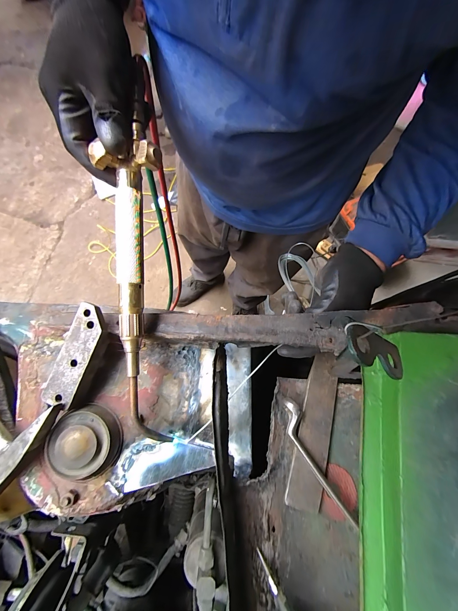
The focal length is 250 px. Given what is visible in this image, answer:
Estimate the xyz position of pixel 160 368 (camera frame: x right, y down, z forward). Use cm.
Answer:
(-8.6, 8.0, 31.8)

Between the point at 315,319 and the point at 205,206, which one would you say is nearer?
the point at 315,319

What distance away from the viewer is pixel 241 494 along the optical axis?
0.289 metres

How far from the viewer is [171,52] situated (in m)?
0.266

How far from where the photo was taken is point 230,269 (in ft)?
4.412

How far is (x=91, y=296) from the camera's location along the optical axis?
1.348 m

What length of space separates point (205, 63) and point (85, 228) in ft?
5.070

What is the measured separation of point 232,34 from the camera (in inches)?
8.03

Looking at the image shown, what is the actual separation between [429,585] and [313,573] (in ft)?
0.541

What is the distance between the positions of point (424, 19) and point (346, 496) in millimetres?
446

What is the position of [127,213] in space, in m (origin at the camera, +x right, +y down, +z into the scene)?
(-0.107, -0.098, 0.268)

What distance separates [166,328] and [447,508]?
0.287 meters

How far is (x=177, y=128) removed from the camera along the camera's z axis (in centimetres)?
33.6

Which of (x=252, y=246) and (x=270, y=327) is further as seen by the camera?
(x=252, y=246)

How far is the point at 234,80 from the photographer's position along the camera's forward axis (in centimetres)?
25.8

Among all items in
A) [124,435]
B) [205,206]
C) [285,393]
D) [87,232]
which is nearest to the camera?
[124,435]

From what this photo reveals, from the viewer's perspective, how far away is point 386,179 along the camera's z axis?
1.034ft

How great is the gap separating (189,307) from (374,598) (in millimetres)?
1168

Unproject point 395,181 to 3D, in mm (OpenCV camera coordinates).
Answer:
(200, -148, 303)

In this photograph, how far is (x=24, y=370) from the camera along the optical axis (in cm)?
30.1

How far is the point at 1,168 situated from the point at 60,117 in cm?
223.3

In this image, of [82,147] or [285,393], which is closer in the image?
[82,147]

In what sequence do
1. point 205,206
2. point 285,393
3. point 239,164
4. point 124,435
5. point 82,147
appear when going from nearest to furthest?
point 82,147 < point 124,435 < point 239,164 < point 285,393 < point 205,206
